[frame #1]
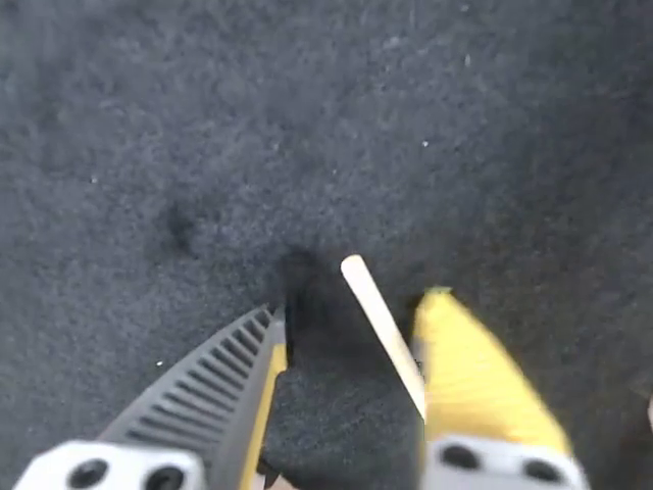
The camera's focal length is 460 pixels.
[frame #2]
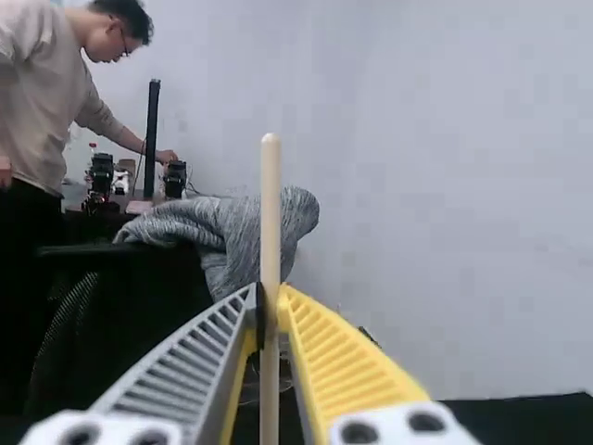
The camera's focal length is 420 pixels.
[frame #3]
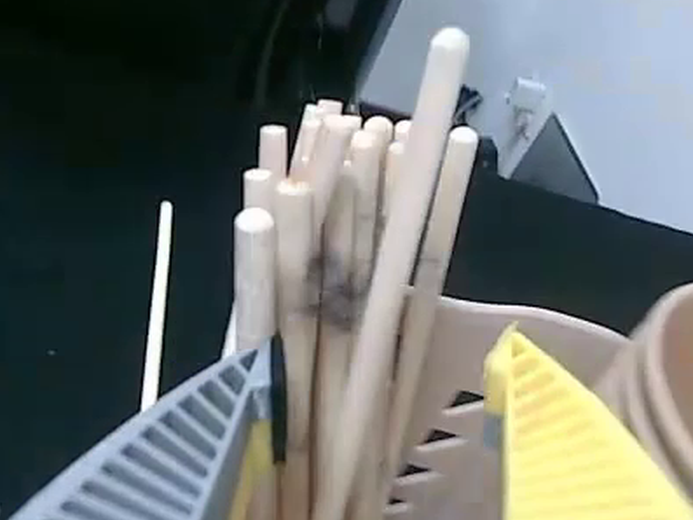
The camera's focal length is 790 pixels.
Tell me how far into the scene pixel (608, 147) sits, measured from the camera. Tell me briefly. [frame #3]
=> 1160 millimetres.
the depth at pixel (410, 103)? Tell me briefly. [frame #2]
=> 1241 millimetres from the camera.
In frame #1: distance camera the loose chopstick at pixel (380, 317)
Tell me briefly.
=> I'd say 133 millimetres.
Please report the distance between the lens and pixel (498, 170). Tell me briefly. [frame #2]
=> 972 millimetres.
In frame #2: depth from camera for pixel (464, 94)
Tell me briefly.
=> I'd estimate 1071 millimetres.
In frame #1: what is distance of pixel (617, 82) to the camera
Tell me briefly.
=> That's 101 millimetres.
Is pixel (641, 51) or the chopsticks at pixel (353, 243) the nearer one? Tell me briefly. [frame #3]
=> The chopsticks at pixel (353, 243) is closer.
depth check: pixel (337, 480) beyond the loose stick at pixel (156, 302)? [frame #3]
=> no
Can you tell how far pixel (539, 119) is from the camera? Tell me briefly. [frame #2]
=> It's about 897 millimetres away.
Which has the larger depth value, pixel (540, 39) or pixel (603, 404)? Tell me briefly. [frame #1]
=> Farther: pixel (603, 404)
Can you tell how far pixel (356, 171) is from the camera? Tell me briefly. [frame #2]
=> 1456 millimetres.
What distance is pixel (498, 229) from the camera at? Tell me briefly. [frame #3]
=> The camera is 500 millimetres from pixel (498, 229).
